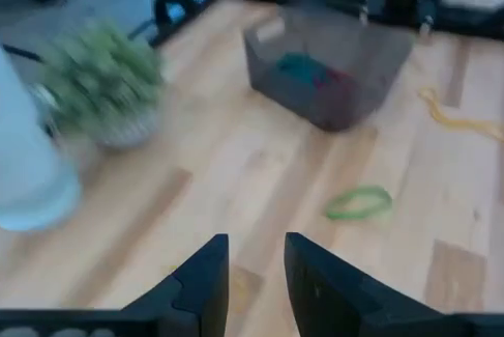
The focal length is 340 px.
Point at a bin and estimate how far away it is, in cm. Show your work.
Location: (329, 63)
Opposite edges: (262, 25), (387, 93)
Apparent size = sqrt((387 - 262)^2 + (93 - 25)^2) = 142 px
True size ≈ 20.4 cm
Depth = focal length * true size / apparent size = 340 * 20.4 / 142 = 48.8 cm
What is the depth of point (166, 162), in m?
0.421
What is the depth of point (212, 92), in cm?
51.0
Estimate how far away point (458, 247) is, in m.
0.323
